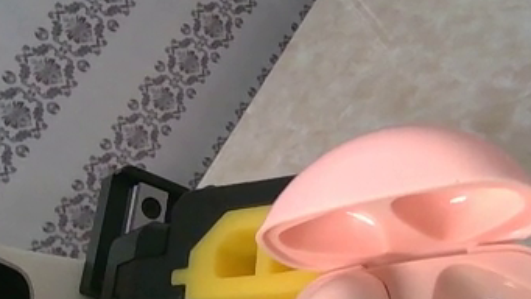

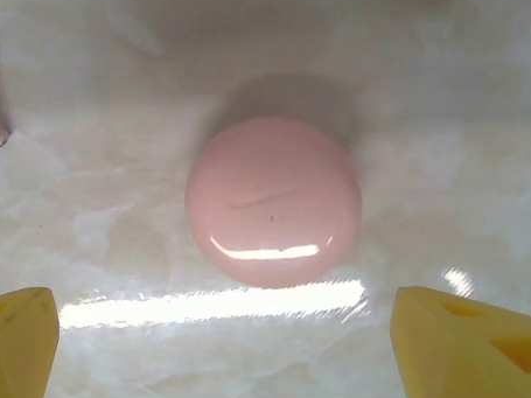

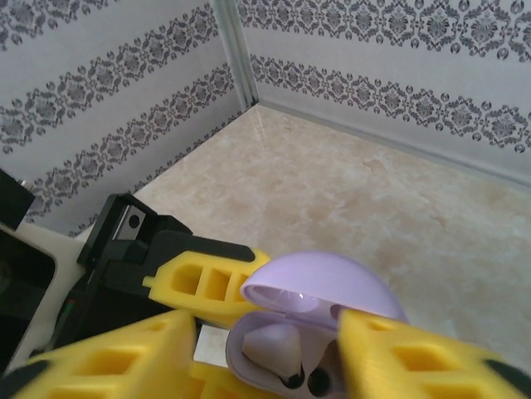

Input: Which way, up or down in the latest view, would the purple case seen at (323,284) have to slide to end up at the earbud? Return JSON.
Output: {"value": "down"}
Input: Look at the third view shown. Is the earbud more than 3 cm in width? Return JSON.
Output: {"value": false}
